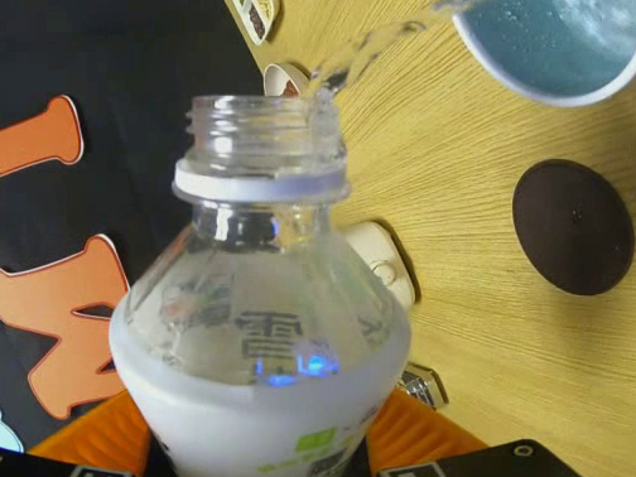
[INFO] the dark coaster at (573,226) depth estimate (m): 0.279
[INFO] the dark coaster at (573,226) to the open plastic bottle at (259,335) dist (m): 0.295
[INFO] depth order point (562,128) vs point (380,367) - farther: point (562,128)
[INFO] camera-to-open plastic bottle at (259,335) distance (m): 0.075
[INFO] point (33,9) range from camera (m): 0.619
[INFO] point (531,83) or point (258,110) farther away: point (531,83)
